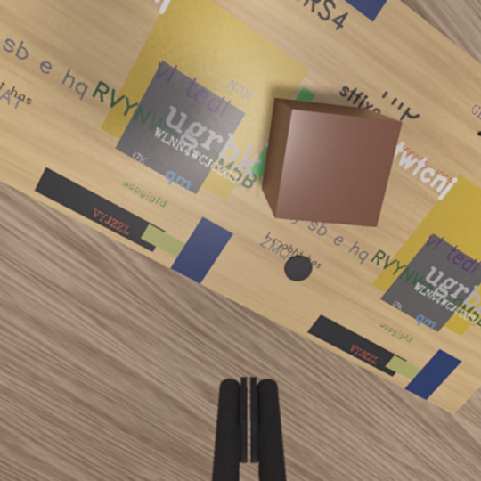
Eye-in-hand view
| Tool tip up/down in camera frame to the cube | Up. |
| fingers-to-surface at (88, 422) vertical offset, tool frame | 198 millimetres down. |
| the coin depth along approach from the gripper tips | 219 millimetres. |
